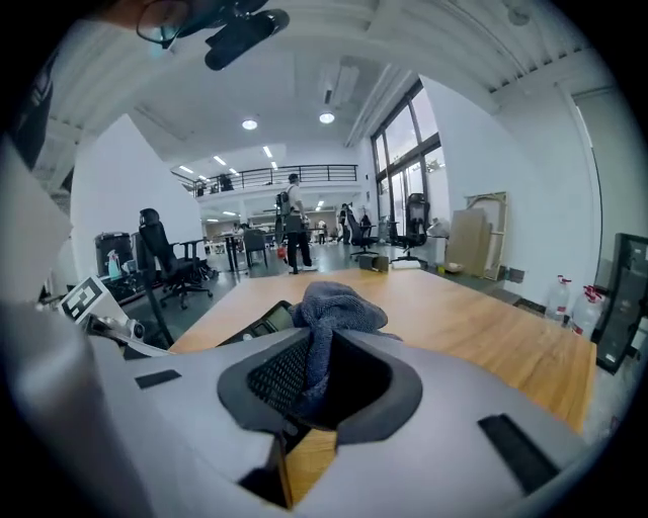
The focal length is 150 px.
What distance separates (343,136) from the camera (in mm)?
5601

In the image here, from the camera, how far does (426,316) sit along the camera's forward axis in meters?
0.362

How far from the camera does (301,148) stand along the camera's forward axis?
227.59 inches

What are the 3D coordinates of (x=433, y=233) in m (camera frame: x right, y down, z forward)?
(2.055, -0.421, 2.487)

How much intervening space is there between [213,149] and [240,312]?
25.614 feet

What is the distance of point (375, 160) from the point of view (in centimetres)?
521.9

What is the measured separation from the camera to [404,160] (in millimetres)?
3534

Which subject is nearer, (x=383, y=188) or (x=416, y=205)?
(x=416, y=205)

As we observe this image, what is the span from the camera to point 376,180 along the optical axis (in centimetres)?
534.6

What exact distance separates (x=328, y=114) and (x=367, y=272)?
20.090ft

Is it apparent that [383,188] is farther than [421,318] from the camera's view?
Yes

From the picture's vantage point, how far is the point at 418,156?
3027 mm

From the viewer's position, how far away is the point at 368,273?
0.792 meters

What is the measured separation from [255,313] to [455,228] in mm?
2952

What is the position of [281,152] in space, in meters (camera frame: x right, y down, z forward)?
(-1.792, -4.416, 5.670)

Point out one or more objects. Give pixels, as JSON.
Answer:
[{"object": "cloth", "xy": [334, 304]}]

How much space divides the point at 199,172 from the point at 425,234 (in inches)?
348.46

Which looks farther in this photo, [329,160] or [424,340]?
[329,160]
